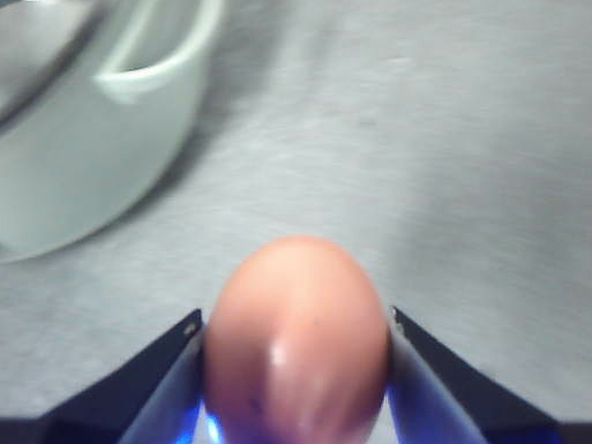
Question: Is the egg at pixel x=296, y=351 more in the foreground than the surface at x=541, y=345? Answer yes or no.
Answer: yes

Question: I want to know how far the surface at x=59, y=279 is from the camera. Use cm.
Answer: 32.4 cm

Question: From where this photo was taken, how far away is the surface at x=150, y=324? Use cm.
Answer: 31.2 cm

